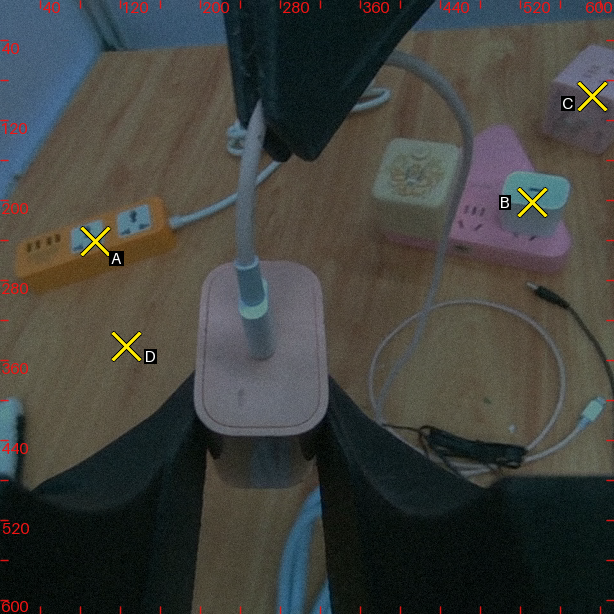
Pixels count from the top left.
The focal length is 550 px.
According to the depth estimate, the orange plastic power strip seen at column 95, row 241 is 538 mm from the camera.
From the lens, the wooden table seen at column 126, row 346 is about 500 mm away.
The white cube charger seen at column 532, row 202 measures 41 mm across.
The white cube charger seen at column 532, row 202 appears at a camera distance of 391 mm.
